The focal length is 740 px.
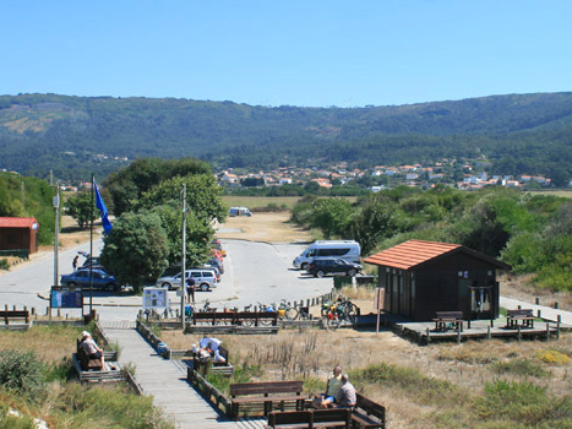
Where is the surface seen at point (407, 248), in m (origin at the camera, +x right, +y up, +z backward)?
(4.79, -1.33, -29.01)

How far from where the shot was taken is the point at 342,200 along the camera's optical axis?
2797 inches

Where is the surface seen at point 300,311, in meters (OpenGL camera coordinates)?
(0.56, -3.66, -27.81)

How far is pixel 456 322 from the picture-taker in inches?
944

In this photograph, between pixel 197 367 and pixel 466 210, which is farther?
pixel 466 210

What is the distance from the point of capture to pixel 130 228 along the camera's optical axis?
1420 inches

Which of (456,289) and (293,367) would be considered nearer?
(293,367)

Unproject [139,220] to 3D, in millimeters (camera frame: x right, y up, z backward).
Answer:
(-7227, -274, -36766)

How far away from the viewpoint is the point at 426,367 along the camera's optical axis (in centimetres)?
1972

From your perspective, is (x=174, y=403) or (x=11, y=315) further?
(x=11, y=315)

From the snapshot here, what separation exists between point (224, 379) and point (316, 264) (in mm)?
28176

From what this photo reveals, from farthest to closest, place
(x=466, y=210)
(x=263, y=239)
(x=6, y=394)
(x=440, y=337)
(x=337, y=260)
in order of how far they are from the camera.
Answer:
(x=263, y=239) → (x=466, y=210) → (x=337, y=260) → (x=440, y=337) → (x=6, y=394)

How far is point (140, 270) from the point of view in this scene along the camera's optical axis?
119ft

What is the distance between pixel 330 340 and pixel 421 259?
17.1 ft

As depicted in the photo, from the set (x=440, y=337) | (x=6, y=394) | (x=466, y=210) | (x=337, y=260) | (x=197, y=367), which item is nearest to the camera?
(x=6, y=394)

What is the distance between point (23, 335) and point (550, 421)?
15.8 metres

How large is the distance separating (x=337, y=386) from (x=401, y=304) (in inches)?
561

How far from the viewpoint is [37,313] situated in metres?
30.2

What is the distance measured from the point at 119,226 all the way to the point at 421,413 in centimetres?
2426

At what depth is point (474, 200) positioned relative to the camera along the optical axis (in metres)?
68.6

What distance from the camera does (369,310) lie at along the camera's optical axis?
30.3 meters

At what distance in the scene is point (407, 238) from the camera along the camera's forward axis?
52.8 m

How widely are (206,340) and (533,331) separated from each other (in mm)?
11673
